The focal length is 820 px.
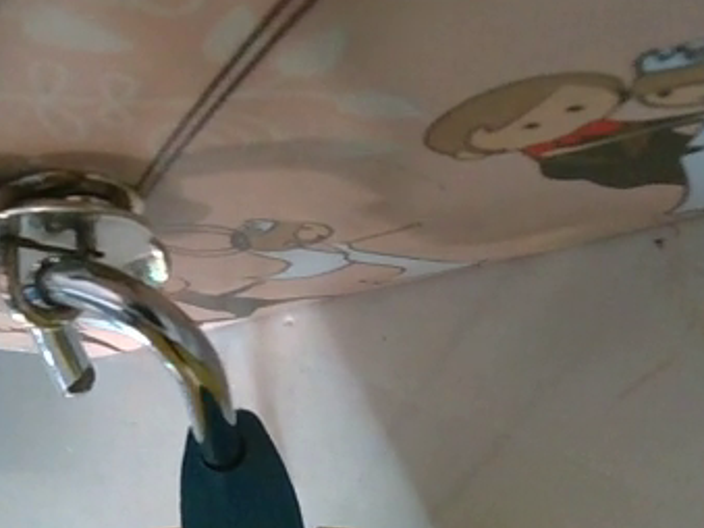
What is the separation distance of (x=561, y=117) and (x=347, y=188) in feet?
0.067

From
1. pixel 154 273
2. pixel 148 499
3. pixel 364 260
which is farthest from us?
pixel 148 499

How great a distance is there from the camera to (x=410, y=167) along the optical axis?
0.239ft

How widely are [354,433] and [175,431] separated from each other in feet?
0.161

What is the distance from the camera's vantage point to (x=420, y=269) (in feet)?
0.352

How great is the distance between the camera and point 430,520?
104 mm

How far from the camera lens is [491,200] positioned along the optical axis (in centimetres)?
8.2

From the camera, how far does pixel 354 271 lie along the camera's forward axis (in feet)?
0.351

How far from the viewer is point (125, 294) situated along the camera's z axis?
0.072 metres

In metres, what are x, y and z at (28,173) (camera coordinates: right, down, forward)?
(-0.028, -0.008, 0.067)

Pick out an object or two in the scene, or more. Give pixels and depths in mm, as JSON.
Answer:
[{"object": "bluish padlock", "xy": [244, 524], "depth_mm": 79}]

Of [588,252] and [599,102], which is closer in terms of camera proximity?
[599,102]

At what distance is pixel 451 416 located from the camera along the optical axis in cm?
10.5

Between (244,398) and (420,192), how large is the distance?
0.071 meters

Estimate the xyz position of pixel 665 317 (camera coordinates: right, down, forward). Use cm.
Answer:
(3.2, 0.5, 8.7)

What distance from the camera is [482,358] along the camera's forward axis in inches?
4.05

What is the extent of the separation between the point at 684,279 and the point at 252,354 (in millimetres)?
73

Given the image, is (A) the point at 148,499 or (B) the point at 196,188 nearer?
(B) the point at 196,188
